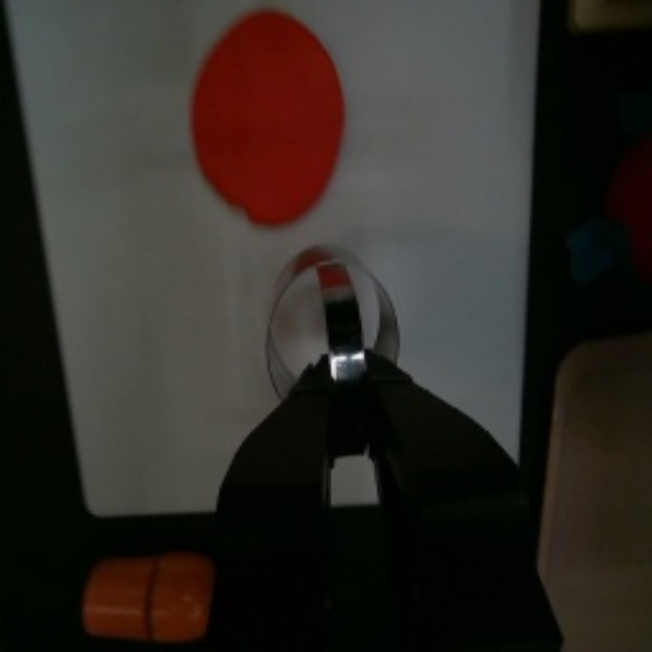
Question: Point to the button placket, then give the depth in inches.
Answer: not found

